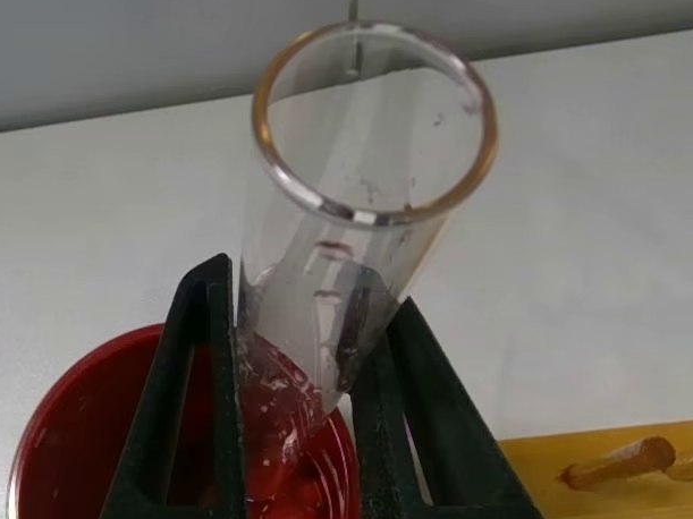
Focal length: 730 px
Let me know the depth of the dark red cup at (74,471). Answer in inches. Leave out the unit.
7.1

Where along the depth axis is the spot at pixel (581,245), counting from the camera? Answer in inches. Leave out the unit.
11.4

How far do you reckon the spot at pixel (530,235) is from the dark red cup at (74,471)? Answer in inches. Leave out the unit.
7.4

